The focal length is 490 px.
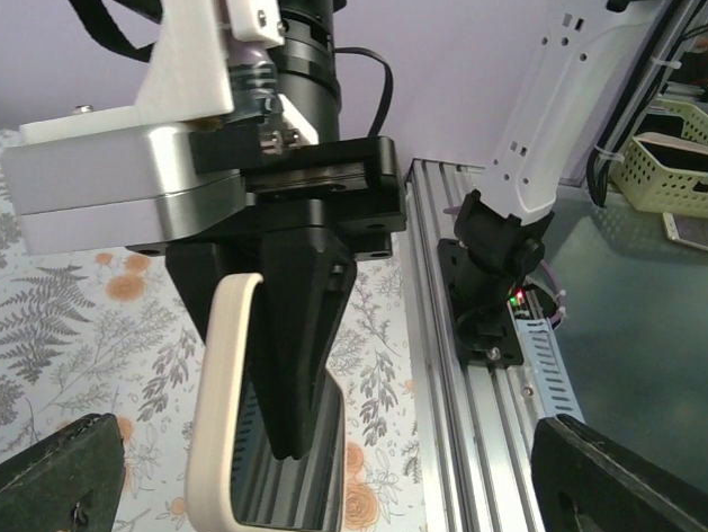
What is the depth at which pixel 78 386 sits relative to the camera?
0.429 m

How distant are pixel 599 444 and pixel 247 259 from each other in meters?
0.120

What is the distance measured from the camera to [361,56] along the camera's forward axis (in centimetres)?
70.6

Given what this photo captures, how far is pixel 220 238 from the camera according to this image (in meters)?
0.156

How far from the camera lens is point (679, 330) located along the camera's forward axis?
62.0cm

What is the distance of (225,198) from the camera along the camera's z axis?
116mm

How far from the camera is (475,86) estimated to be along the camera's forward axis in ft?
2.453

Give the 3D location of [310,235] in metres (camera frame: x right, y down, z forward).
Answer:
(-0.014, -0.010, 0.150)

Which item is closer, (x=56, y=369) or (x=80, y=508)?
(x=80, y=508)

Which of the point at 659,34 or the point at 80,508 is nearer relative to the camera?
the point at 80,508

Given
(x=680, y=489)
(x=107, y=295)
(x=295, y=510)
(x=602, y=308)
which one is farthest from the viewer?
(x=602, y=308)

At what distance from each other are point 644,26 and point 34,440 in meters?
0.567

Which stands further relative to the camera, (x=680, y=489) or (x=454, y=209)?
(x=454, y=209)

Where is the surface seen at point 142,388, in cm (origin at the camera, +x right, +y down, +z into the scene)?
(-19.7, 11.4, 43.9)

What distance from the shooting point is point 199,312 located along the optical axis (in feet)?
0.526

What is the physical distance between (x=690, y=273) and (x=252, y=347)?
75.2 cm

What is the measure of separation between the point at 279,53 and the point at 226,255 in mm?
74

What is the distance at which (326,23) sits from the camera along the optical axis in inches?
7.44

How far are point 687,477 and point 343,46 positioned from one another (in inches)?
23.81

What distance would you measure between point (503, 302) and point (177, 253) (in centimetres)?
47.5

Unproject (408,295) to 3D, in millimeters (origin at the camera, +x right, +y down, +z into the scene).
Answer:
(63, 36, 591)

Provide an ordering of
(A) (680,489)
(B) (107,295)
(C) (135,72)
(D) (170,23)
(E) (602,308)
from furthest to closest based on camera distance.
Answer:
(C) (135,72), (E) (602,308), (B) (107,295), (D) (170,23), (A) (680,489)

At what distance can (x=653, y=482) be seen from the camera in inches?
2.65
